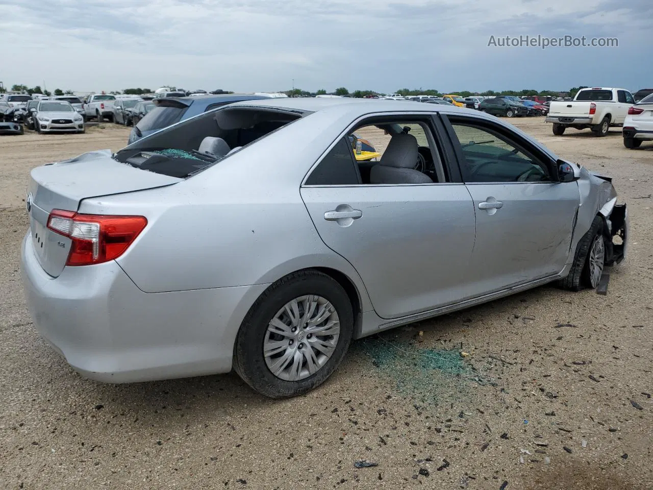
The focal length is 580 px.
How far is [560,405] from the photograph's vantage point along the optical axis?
3.24m

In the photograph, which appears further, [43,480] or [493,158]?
[493,158]

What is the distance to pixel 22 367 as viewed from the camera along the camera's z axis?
3553 millimetres

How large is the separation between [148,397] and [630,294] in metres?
4.06

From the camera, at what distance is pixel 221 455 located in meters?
2.76

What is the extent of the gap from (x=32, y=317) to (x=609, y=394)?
127 inches

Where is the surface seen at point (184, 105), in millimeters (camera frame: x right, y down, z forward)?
(-1895, -1861, 7734)

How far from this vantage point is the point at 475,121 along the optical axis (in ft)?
13.3

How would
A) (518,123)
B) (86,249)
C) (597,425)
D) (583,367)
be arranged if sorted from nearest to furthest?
(86,249) < (597,425) < (583,367) < (518,123)

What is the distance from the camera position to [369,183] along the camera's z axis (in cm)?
353

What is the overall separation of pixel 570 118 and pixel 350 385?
22396mm

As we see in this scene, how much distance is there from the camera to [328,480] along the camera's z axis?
2.60 metres

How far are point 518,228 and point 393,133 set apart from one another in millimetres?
1106

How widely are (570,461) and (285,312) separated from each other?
156 centimetres

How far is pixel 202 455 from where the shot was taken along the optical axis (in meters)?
2.75

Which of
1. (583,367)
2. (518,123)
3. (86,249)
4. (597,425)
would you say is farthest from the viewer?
(518,123)

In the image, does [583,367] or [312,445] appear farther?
[583,367]

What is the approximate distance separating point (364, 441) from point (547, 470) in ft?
2.85

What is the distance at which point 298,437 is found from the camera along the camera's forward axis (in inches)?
114

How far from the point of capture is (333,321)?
10.6 ft

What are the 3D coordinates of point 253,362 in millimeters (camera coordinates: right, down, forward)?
(-375, 603, 2961)

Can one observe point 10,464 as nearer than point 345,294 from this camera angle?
Yes

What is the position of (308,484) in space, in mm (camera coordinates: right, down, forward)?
(-81, 1066, 2576)
